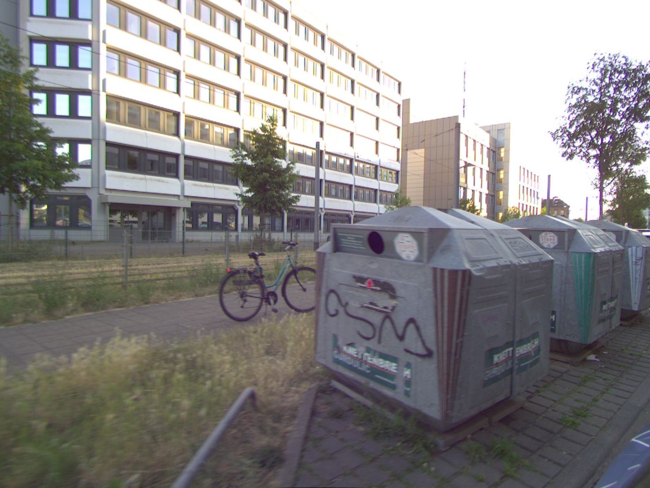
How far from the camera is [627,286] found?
5.23 metres

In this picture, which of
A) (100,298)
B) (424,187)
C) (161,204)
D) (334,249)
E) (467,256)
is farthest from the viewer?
(424,187)

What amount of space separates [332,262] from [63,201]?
29.7 metres

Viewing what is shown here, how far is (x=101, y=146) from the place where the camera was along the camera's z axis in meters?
27.1

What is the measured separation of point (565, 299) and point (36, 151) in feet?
62.5

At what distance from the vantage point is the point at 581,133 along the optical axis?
13.5m

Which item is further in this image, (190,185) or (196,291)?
(190,185)

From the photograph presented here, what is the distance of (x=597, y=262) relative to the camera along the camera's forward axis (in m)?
4.40

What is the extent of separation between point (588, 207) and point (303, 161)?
4086 cm

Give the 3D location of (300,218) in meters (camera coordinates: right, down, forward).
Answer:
(-2.72, -2.70, 43.86)

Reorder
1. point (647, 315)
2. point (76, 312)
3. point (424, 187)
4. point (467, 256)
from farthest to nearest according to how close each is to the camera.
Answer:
point (424, 187), point (647, 315), point (76, 312), point (467, 256)

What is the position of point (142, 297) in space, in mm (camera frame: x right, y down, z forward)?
(-3173, 892, 6996)

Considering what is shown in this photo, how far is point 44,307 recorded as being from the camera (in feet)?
20.0

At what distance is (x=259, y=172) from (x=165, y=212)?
1034cm

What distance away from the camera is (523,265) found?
304cm

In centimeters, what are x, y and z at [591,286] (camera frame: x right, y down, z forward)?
(287, 44, 438)

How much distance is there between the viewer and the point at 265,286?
5.79 metres

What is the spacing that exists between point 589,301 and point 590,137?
32.0 ft

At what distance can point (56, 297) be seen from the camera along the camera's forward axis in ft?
20.7

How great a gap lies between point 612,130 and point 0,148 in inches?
795

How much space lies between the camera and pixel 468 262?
2593mm

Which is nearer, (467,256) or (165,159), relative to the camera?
(467,256)

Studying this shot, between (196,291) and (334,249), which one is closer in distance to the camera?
(334,249)
